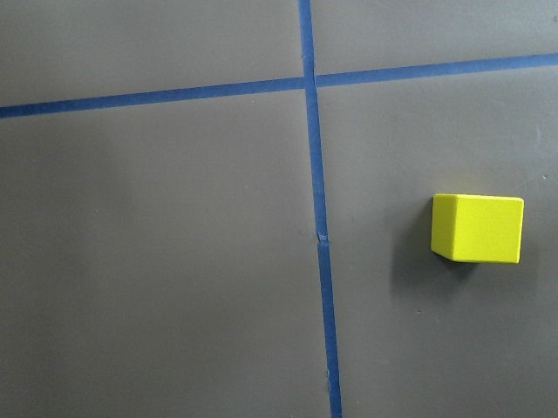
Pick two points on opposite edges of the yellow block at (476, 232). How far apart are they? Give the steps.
True size ≈ 4.9 cm
Edge pixels: (475, 262), (478, 195)
Apparent size = √((478 − 475)² + (262 − 195)²) = 67 px
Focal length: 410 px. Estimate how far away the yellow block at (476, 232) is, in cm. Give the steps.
Distance from the camera = focal length × true size / apparent size = 410 × 4.9 / 67 = 30.0 cm
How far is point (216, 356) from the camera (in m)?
0.36
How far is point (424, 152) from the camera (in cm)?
34.3
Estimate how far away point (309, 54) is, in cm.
34.3
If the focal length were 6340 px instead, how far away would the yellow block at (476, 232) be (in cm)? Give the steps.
Distance from the camera = focal length × true size / apparent size = 6340 × 4.9 / 67 = 463.7 cm
